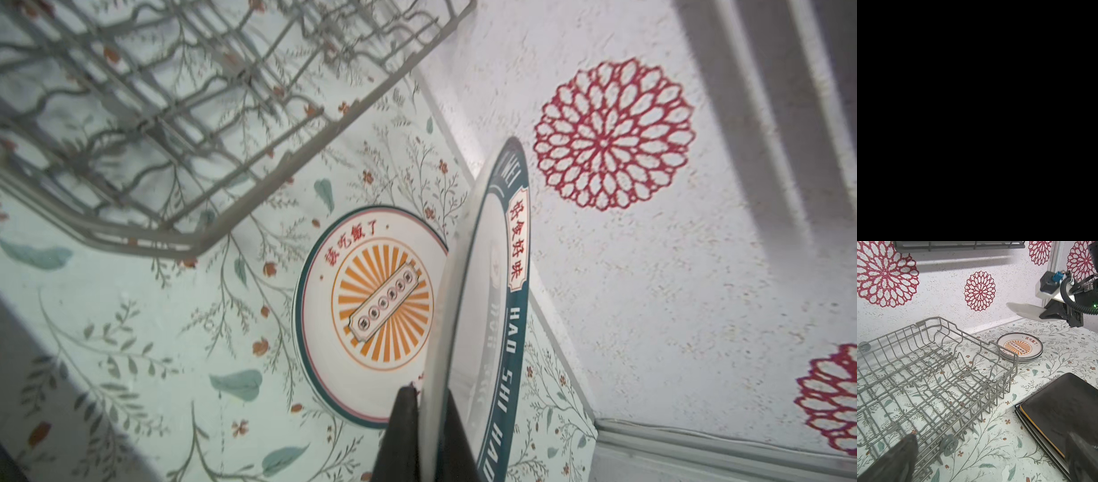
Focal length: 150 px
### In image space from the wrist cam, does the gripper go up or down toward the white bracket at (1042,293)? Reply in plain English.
Up, as the camera sees it.

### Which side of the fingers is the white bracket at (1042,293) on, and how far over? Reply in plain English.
Close to 10.8 cm right.

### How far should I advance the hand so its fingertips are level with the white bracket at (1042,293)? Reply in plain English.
Close to 28.5 cm.

